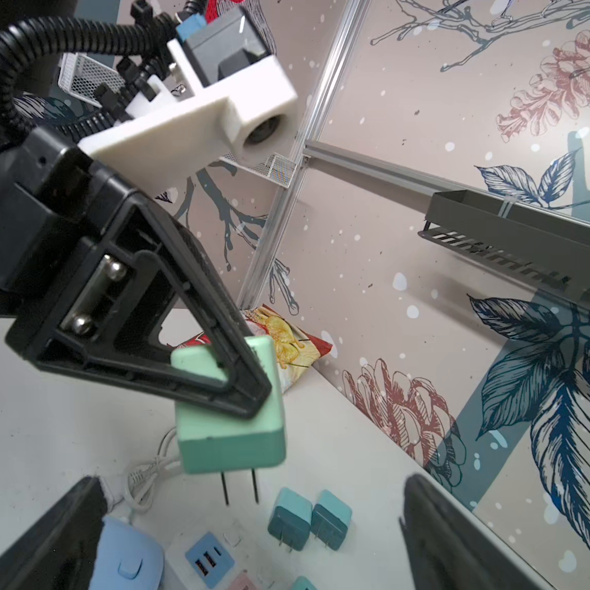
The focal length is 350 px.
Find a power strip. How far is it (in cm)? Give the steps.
Location: (222, 572)
Endpoints: (165, 559), (272, 559)
Span in pixels = 272 - 165 = 107 px
True span: about 9.7 cm
Distance = focal length * true span / span in pixels = 350 * 9.7 / 107 = 31.7 cm
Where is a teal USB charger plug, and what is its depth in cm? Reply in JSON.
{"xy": [222, 443], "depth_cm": 12.6}
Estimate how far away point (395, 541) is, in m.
0.43
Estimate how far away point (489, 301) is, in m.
0.59
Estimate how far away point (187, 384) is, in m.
0.12
